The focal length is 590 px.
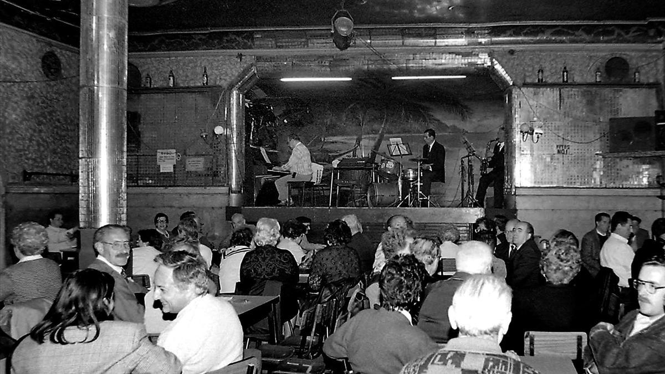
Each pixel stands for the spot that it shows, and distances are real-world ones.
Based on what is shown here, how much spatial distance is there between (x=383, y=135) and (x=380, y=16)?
5367mm

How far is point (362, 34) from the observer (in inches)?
444

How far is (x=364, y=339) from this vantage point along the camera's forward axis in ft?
9.03

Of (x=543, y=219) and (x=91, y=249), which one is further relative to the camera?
(x=543, y=219)

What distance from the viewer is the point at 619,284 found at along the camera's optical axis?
6020 mm

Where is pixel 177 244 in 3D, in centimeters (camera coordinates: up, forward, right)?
(-43, 443, -117)

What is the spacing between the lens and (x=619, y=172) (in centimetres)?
1074

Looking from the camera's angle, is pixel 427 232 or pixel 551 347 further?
pixel 427 232

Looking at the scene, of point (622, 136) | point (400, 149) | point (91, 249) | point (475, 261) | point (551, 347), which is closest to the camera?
point (551, 347)

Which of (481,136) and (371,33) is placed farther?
(481,136)

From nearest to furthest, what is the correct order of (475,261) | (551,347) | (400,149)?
(551,347) < (475,261) < (400,149)

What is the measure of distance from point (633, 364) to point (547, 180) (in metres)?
8.78

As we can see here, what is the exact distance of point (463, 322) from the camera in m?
2.01

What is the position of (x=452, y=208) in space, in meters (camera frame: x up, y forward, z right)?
(-0.39, 10.56, 2.15)

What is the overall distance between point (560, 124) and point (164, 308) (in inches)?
374

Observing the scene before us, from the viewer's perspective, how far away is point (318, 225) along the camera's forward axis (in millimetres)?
10906

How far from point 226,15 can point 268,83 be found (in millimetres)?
4032

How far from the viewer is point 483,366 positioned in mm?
1770

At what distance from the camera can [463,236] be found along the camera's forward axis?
11.0 meters

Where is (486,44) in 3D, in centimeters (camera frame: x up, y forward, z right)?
(271, 1116, 292)

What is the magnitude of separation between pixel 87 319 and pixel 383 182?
10557 mm

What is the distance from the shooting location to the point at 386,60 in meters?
11.3

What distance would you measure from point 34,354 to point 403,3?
29.0 ft
